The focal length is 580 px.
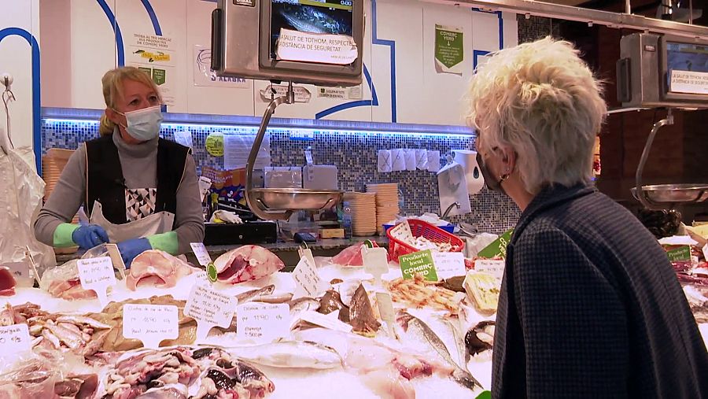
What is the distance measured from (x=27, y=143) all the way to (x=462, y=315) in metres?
2.85

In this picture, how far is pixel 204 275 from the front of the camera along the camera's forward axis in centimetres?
218

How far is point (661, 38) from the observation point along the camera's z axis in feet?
9.34

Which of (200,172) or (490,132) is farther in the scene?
(200,172)

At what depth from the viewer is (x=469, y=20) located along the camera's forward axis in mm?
5391

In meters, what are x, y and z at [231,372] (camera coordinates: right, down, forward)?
(-0.27, 0.39, 1.30)

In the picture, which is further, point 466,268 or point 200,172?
point 200,172

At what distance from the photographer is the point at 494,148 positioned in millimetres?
1237

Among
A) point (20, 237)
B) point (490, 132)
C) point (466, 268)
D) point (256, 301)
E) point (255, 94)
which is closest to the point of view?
point (490, 132)

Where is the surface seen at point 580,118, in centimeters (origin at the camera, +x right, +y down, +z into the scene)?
(44, -16, 113)

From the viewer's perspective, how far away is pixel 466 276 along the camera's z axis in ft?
6.90

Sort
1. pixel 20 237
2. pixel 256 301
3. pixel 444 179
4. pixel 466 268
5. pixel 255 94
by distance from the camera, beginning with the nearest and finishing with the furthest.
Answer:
1. pixel 256 301
2. pixel 466 268
3. pixel 20 237
4. pixel 255 94
5. pixel 444 179

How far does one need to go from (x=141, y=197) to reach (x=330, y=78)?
4.76ft

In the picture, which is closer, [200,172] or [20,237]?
[20,237]

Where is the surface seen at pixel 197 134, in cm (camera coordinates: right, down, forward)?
(-134, -55, 497)

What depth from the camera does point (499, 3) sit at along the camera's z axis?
2408 mm

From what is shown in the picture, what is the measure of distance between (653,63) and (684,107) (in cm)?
32

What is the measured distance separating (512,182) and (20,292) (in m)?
1.75

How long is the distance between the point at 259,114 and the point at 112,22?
123 centimetres

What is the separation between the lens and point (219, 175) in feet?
16.2

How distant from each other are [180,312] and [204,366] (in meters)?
0.37

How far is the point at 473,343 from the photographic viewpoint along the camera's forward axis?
1.64 m

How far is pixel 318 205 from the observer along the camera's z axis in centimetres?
192
